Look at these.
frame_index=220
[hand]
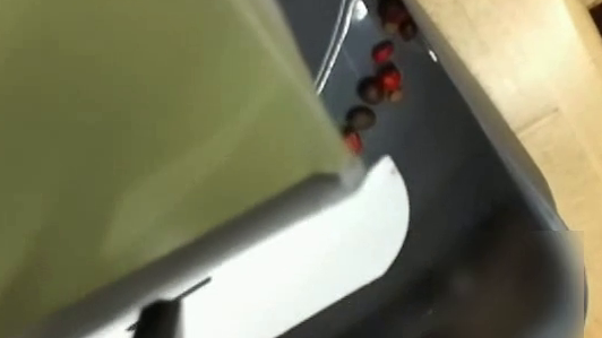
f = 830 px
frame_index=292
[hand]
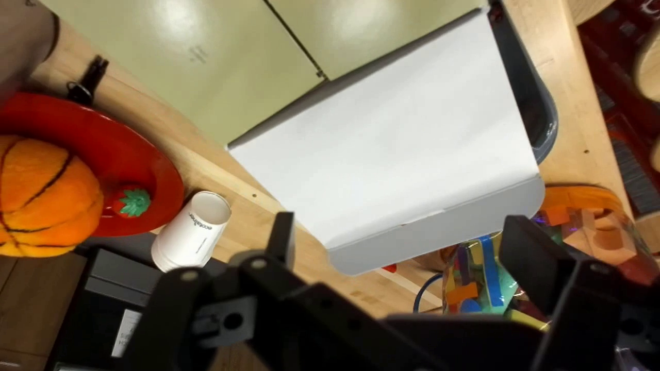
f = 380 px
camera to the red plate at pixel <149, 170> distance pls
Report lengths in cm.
46.1 cm.
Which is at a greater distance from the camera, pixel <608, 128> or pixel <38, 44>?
Pixel <608, 128>.
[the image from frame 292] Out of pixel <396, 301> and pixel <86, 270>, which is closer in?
Pixel <396, 301>.
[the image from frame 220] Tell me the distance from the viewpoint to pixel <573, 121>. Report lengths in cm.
34.8 cm.
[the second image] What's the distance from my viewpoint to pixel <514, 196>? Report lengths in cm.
25.3 cm.
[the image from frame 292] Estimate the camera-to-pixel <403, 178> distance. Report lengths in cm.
24.8 cm.
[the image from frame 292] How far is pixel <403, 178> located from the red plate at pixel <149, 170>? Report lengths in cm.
34.3 cm.
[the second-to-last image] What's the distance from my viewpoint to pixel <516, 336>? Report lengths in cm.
32.3 cm.
